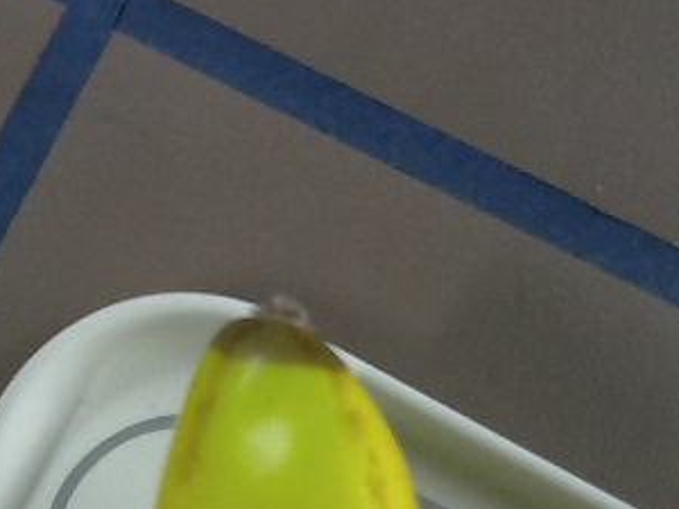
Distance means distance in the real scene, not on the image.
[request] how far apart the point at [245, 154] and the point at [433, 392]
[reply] approx 2.1 inches
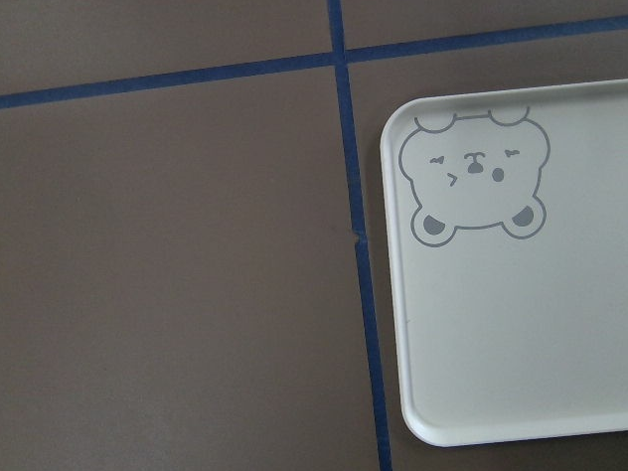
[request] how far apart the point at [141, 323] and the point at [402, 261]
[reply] approx 8.3 inches
